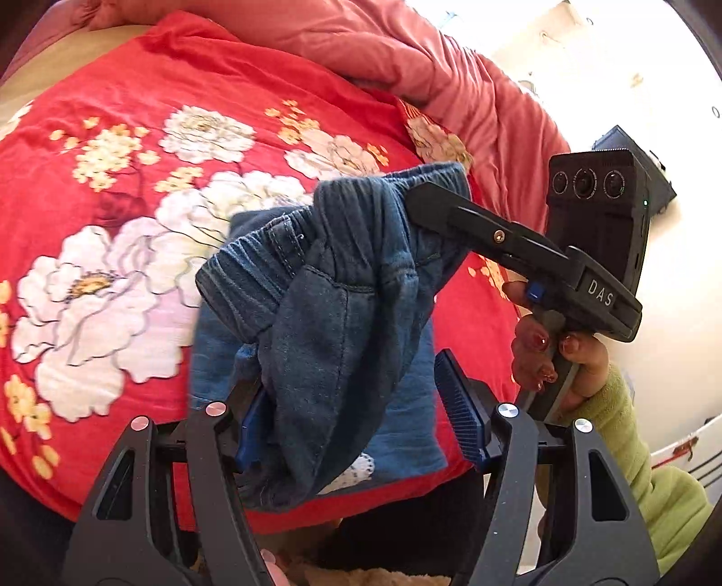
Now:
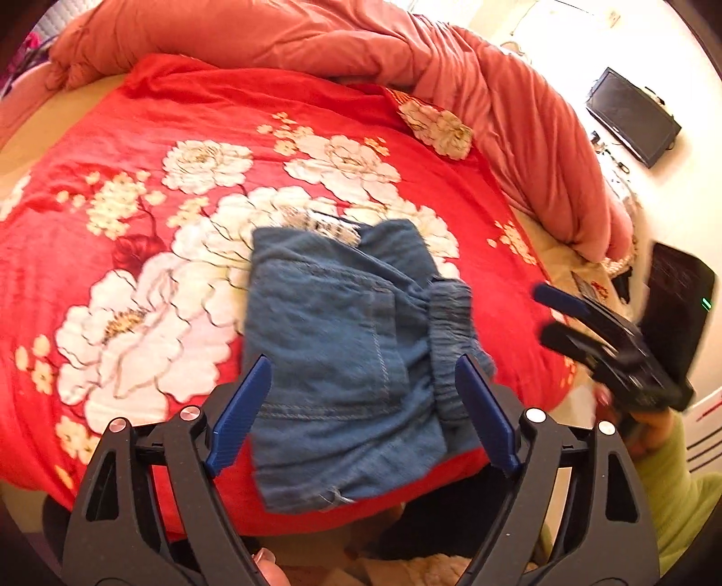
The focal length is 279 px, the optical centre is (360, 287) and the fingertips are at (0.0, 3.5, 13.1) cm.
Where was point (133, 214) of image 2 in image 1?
[123, 170]
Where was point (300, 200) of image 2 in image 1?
[294, 192]
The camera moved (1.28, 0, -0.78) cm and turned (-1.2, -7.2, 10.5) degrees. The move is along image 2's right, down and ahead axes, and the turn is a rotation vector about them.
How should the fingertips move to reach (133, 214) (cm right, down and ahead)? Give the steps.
In image 1: (123, 170)
Lens distortion: too large to triangulate
Depth by eye: about 19.5 cm
Right of the camera: about -21.8 cm
Down from the camera: about -7.0 cm
Offset = (right, down, depth) - fingertips = (-21.8, -7.0, 19.5) - (0.0, 3.5, 13.1) = (-21.8, -10.5, 6.4) cm
Between the fingers? no
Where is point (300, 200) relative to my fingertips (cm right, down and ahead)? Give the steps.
In image 1: (294, 192)
Lens distortion: too large to triangulate
Depth by eye: about 28.4 cm
Right of the camera: about -6.4 cm
Down from the camera: about -9.3 cm
Offset = (right, down, depth) - fingertips = (-6.4, -9.3, 28.4) - (0.0, 3.5, 13.1) = (-6.4, -12.8, 15.3) cm
Between the fingers? no
